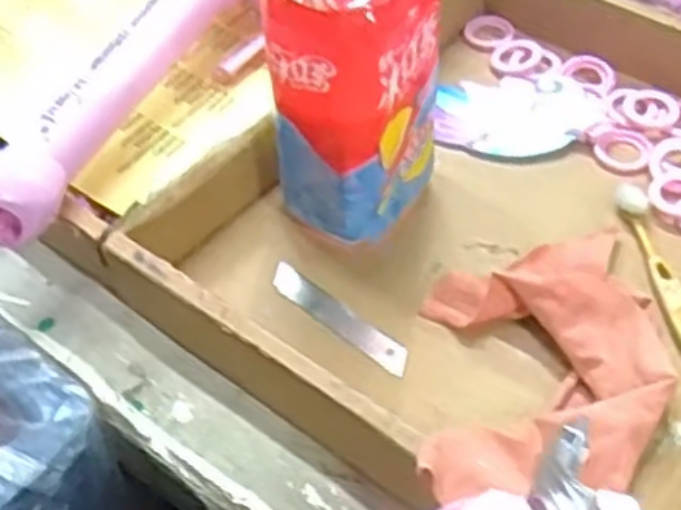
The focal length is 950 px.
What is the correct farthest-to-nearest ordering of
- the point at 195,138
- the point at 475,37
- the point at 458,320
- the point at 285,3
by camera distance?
the point at 475,37
the point at 195,138
the point at 458,320
the point at 285,3

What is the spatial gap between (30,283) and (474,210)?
0.27 m

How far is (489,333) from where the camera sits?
528 mm

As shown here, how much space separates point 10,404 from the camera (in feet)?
1.65

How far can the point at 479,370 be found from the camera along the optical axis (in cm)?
51.5

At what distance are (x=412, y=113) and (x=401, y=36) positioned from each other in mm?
58

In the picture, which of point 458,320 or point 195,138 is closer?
point 458,320

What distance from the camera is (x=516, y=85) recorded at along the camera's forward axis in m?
0.66

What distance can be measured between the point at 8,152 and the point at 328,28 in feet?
0.61

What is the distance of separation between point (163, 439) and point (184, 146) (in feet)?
0.64

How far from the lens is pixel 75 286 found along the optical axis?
57.8cm

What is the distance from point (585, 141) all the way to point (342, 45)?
0.725 feet

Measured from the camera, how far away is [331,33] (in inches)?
18.53

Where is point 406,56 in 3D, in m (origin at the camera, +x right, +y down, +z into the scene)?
(0.034, -0.104, 0.496)

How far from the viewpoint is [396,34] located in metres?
0.48

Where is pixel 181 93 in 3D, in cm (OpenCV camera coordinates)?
(-10.3, -10.5, 62.3)

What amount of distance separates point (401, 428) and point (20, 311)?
0.25 metres

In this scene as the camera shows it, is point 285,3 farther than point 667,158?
No

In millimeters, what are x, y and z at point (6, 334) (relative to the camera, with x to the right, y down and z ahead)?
(-179, 43, 520)

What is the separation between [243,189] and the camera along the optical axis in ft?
1.95

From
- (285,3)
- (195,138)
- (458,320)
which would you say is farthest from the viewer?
(195,138)

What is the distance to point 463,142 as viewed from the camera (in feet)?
2.07
